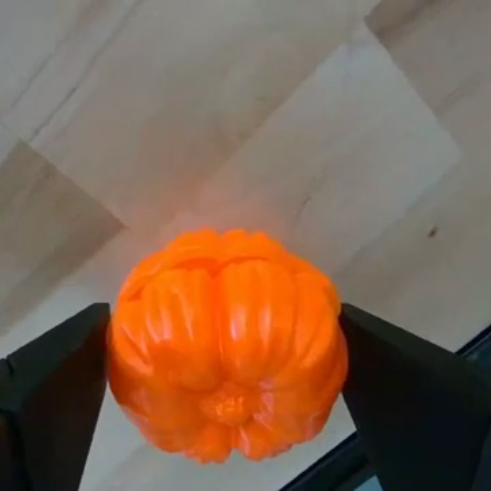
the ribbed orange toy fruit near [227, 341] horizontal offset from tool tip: 0.3 centimeters left.
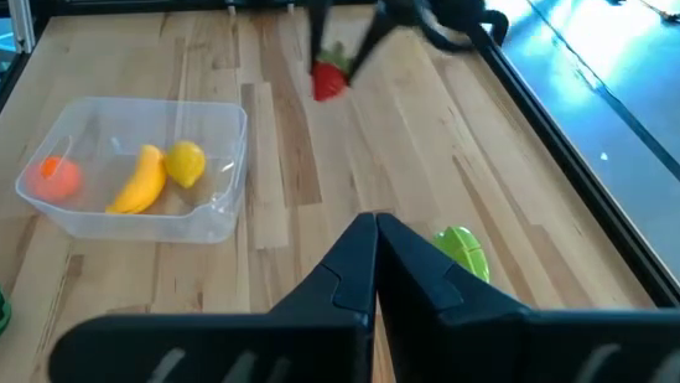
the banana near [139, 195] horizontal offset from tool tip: 22.3 centimeters left.
